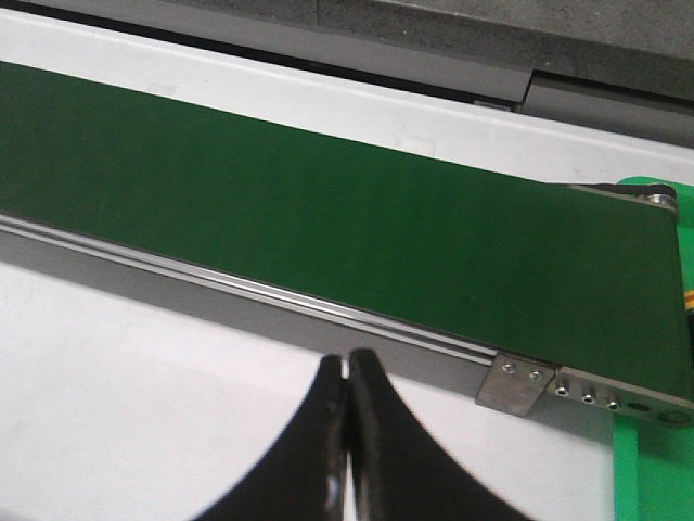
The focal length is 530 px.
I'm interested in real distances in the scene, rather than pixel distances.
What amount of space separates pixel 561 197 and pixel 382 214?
0.132m

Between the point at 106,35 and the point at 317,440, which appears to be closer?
the point at 317,440

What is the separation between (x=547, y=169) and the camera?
20.00 inches

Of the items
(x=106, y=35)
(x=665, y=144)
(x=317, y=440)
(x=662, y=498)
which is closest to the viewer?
(x=317, y=440)

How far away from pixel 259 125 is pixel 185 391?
0.209 m

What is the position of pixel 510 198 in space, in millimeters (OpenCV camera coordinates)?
(121, -36, 389)

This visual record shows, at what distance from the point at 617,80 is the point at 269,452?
52.8 cm

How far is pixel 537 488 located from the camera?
33.3 cm

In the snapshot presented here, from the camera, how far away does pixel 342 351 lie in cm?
38.7

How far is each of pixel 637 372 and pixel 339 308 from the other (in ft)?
0.571

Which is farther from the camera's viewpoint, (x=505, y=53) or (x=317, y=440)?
(x=505, y=53)

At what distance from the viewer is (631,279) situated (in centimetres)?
34.8

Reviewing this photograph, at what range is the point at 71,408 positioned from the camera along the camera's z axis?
35.1 centimetres

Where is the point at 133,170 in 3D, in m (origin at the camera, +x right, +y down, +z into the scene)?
(-0.152, -0.056, 0.391)

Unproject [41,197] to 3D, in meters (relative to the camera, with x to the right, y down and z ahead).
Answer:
(-0.208, -0.035, 0.371)

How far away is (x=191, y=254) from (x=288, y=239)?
6.4 cm

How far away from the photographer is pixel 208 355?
0.380 meters

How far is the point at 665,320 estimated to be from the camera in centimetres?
32.9

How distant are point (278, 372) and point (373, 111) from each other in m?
0.303

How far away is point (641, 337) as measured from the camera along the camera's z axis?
1.053 ft

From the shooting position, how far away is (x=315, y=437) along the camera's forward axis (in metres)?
0.079

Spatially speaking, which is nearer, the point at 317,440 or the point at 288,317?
the point at 317,440

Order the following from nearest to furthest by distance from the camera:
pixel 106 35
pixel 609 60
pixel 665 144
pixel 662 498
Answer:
pixel 662 498, pixel 609 60, pixel 665 144, pixel 106 35
